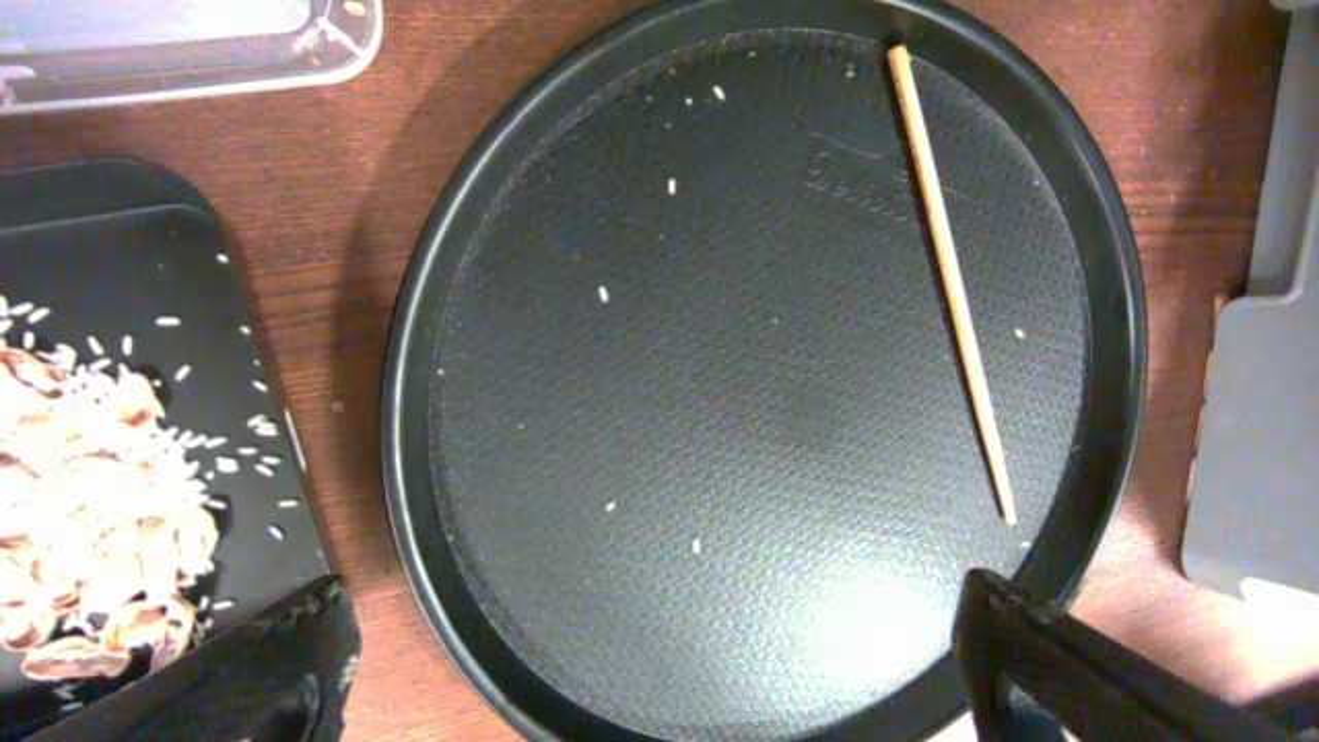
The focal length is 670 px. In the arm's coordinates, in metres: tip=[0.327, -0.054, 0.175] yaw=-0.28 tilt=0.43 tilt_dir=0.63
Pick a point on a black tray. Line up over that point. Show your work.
Black tray: at (116, 258)
Going straight down, the gripper lands at: (536, 401)
Gap right in the image ≈ -0.140 m
Gap up in the image ≈ 0.054 m
Image right, in the arm's axes = (cos(yaw), sin(yaw)) = (cos(-0.28), sin(-0.28)) = (0.961, -0.276)
Image up, in the arm's axes = (-sin(yaw), cos(yaw)) = (0.276, 0.961)
Move = gap right × image right + gap up × image up = -0.140 × (0.961, -0.276) + 0.054 × (0.276, 0.961) = (-0.120, 0.091) m
Goal = tip + move = (0.327, -0.054) + (-0.120, 0.091) = (0.207, 0.037) m
Length of the move = √((-0.120)² + 0.091²) = 0.151 m
Lined up before the move (within 0.02 m)? 0.151 ≥ 0.02, so no
